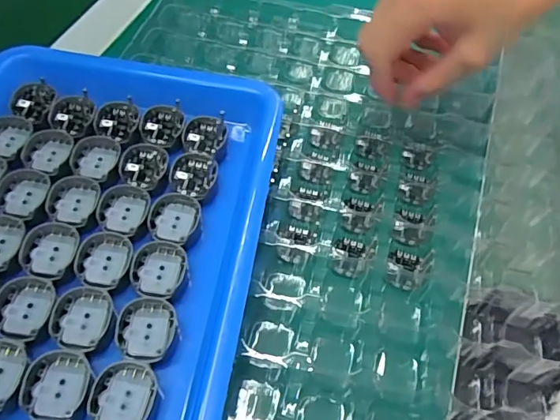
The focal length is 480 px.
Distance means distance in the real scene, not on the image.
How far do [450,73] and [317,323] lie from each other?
0.525ft

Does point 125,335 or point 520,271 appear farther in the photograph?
point 520,271

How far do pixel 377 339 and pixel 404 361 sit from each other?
17mm

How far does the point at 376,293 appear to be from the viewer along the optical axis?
266mm

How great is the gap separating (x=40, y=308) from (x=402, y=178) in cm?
22.2

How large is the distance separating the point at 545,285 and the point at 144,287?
21.7 cm

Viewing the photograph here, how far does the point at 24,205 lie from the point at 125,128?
0.227ft

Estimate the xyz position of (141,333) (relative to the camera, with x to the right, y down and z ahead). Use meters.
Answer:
(-0.061, 0.054, 0.212)

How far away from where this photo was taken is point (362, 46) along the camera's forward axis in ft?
0.973

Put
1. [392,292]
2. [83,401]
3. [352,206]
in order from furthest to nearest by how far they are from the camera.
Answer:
[352,206] → [392,292] → [83,401]

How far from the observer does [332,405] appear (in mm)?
235

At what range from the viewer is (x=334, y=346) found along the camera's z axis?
0.250 meters

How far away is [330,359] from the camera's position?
9.69 inches

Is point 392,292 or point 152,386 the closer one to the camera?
point 152,386

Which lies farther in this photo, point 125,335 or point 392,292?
point 392,292

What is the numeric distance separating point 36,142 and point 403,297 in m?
0.221

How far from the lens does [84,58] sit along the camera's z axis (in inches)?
11.45

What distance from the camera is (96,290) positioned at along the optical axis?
221 millimetres

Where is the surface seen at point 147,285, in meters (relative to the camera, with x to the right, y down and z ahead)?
(-0.062, 0.035, 0.225)

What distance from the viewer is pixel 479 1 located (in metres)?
0.251

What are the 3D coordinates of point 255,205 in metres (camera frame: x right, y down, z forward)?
(-0.014, -0.002, 0.268)

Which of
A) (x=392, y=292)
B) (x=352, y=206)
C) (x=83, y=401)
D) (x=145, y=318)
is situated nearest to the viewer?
(x=83, y=401)

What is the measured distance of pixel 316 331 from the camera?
25.2 cm
